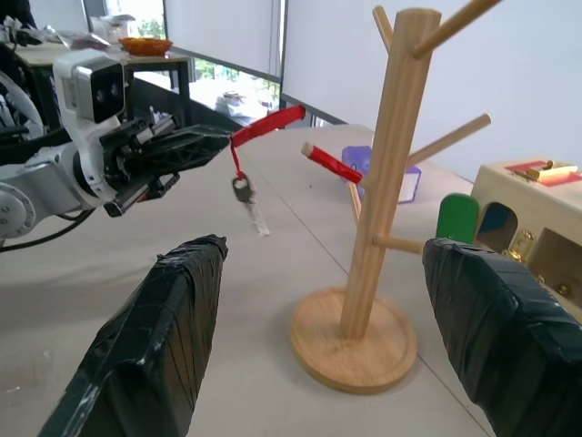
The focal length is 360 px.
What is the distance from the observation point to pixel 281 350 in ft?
1.124

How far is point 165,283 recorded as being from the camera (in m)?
0.070

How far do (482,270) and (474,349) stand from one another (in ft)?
0.053

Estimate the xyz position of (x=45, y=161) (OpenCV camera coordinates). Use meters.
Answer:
(-0.204, -0.049, 0.303)

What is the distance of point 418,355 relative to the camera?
0.334 meters

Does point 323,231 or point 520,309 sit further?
point 323,231

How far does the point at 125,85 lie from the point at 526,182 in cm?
41.0

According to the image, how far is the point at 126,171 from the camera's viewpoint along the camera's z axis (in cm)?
29.1

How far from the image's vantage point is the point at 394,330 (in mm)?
350

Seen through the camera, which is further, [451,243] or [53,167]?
[53,167]

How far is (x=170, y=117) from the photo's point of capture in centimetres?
30.7

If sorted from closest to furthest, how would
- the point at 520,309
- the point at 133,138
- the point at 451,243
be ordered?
1. the point at 520,309
2. the point at 451,243
3. the point at 133,138

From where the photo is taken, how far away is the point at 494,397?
68mm

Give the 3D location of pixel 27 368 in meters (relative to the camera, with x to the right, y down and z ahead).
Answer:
(-0.230, 0.133, 0.316)

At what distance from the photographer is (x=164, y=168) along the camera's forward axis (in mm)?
297

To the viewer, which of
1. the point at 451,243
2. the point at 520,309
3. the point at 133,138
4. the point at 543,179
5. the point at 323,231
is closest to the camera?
the point at 520,309

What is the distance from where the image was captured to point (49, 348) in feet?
1.091

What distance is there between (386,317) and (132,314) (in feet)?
1.110

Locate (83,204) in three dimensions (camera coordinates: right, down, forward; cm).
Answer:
(-17.9, -1.3, 31.5)

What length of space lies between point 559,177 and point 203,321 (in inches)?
18.10

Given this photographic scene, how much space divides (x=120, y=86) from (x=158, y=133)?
0.047m

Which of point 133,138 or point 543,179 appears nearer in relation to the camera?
point 133,138
